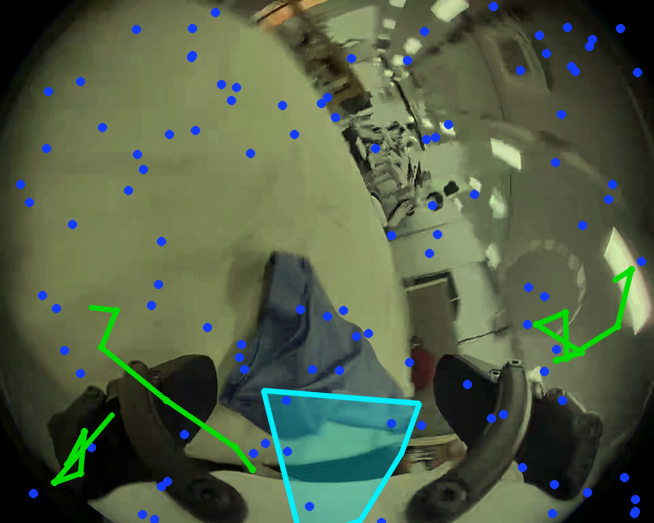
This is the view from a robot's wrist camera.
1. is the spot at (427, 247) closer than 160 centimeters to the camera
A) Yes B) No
B
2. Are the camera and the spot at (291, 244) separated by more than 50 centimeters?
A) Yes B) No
B
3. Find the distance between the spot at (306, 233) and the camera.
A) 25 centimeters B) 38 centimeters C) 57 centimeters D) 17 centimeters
A
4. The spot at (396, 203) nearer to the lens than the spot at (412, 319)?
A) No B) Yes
A
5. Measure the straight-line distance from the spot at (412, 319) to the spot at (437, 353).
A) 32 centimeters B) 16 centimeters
A
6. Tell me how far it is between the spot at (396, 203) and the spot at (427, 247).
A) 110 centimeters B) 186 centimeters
A
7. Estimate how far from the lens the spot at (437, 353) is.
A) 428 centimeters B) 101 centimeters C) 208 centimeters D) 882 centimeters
B
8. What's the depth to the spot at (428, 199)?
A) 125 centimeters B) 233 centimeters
B
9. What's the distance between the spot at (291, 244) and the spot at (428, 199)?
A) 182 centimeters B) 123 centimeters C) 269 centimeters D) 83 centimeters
C
